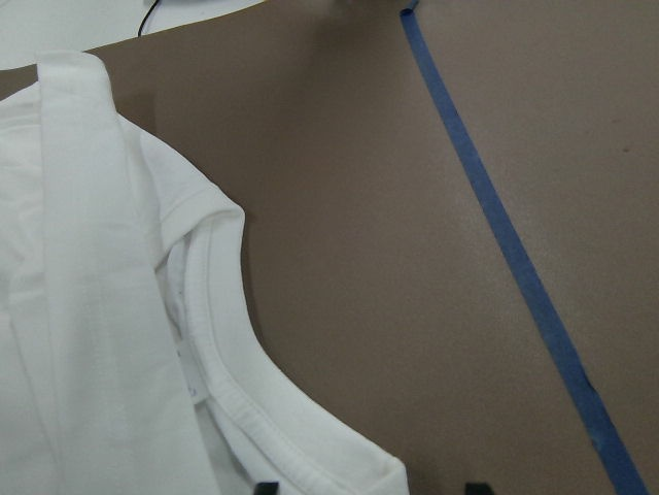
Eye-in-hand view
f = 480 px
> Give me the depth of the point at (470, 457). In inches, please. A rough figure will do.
7
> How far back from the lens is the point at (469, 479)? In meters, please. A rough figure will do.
0.17
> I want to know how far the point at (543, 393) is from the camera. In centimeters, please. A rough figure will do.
18
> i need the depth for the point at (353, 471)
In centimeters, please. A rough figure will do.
18
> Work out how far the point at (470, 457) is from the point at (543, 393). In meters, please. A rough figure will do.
0.04
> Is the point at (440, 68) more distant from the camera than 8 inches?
yep
